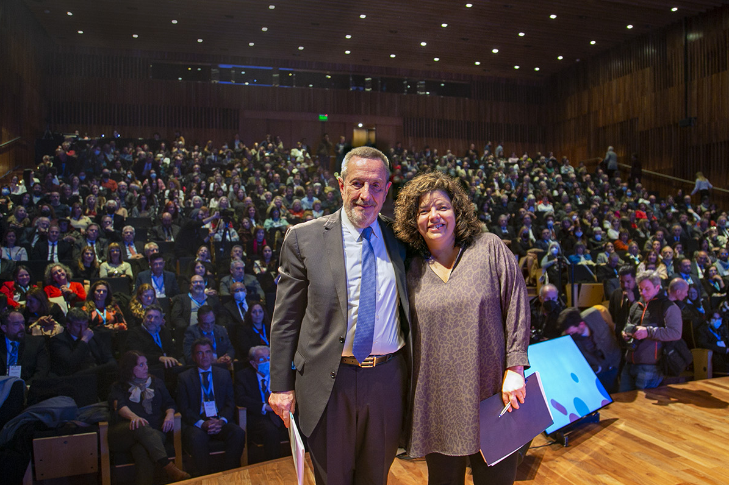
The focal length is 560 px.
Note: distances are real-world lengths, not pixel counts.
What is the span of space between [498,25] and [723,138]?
4658mm

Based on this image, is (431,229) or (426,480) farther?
(426,480)

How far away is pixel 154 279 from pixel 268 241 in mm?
1468

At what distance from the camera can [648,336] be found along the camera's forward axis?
3.27 metres

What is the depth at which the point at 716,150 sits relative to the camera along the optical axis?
10289mm

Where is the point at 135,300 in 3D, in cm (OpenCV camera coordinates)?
(-151, 39, 374)

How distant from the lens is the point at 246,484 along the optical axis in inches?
90.3

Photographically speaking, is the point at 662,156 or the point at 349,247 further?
the point at 662,156

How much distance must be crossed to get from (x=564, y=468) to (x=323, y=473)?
144cm

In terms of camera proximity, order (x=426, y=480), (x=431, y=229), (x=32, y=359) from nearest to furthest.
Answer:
(x=431, y=229), (x=426, y=480), (x=32, y=359)

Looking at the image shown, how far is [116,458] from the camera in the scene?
2.73 meters

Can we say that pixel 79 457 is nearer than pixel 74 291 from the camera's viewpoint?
Yes

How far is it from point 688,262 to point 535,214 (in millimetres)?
2859

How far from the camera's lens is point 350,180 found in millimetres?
1338

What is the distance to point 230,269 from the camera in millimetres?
4538

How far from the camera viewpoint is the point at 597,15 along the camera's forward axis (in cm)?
1041

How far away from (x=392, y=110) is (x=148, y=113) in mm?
5866

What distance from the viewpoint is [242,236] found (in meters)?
5.84

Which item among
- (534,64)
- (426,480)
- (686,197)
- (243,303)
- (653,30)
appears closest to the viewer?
(426,480)

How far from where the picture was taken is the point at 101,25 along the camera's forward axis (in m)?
11.3

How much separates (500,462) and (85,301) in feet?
11.5

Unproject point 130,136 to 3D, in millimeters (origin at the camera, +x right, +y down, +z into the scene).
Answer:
(-5314, -2420, 13019)

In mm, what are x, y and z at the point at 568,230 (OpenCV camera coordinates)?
(2481, -144, 6759)
